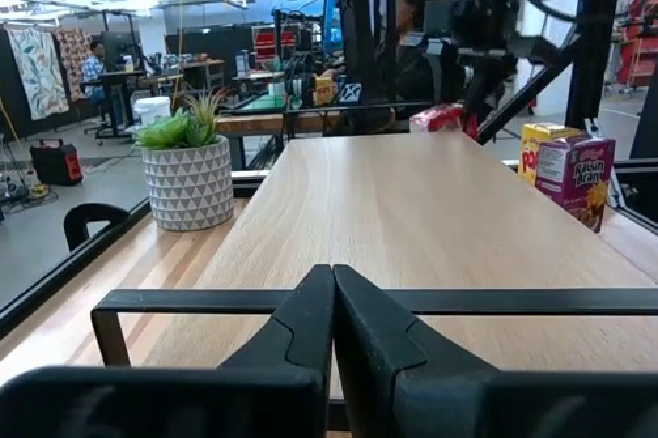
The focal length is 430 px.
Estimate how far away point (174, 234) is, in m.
0.651
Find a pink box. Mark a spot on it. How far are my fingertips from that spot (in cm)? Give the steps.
Where the fingertips would meet: at (336, 285), depth ≈ 11.0 cm
Pink box: at (574, 175), depth ≈ 50.0 cm
Ahead = object depth - fingertip depth = 50.0 - 11.0 = 39.0 cm
Right of the fingertips ≈ 32.1 cm
Down from the fingertips ≈ -6.1 cm
Straight-line distance = √(ahead² + right² + down²) = √(39.0² + 32.1² + (-6.1)²) = 50.9 cm
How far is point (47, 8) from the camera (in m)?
4.628
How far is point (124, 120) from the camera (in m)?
5.888
